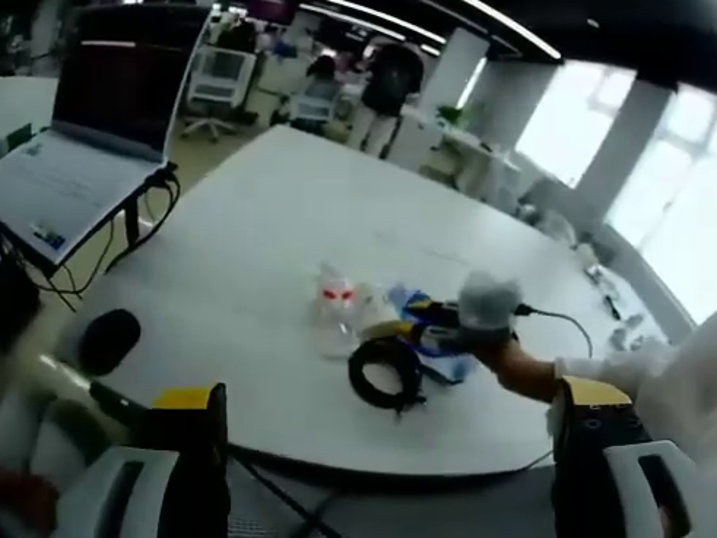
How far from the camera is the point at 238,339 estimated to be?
1.334 feet

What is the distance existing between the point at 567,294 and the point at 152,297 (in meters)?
1.220

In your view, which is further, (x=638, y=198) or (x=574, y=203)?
(x=574, y=203)

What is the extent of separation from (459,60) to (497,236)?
17.148 feet

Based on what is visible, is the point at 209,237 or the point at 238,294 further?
the point at 209,237

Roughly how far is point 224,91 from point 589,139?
3987mm

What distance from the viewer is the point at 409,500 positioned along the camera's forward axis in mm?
304

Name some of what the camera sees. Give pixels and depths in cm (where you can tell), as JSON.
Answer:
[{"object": "crushed clear bottle", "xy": [339, 291]}, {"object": "round white table", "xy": [266, 209], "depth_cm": 67.9}, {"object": "black cable coil", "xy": [384, 373]}, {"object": "stand", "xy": [132, 220], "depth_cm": 54.0}, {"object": "thin cable", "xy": [570, 319]}, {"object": "blue-and-white packet", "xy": [454, 367], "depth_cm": 49.2}]

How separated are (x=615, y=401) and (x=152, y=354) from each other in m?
0.447

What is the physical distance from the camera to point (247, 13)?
2.409 meters

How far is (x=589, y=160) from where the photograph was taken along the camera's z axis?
262.3 centimetres

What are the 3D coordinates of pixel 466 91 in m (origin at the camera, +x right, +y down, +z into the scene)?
(2.041, -3.417, 5.009)

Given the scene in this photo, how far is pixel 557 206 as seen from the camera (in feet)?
8.487

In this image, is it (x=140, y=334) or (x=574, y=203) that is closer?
(x=140, y=334)

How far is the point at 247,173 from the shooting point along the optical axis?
773mm

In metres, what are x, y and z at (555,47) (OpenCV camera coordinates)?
(2.913, -3.326, 3.055)

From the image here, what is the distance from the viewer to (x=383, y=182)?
1082 millimetres

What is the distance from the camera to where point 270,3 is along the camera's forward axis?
2.363m
